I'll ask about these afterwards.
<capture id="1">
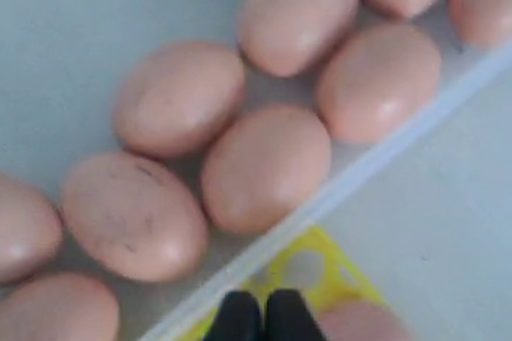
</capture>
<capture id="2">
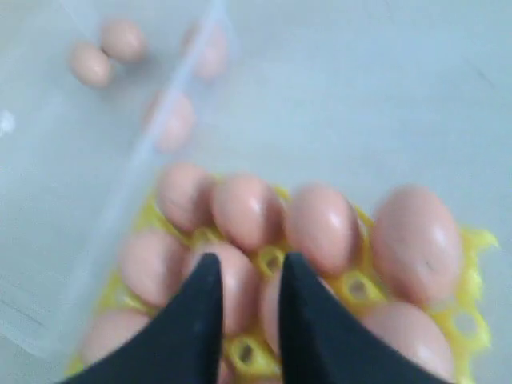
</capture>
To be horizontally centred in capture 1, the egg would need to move right.
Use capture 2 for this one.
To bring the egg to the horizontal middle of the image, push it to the left.
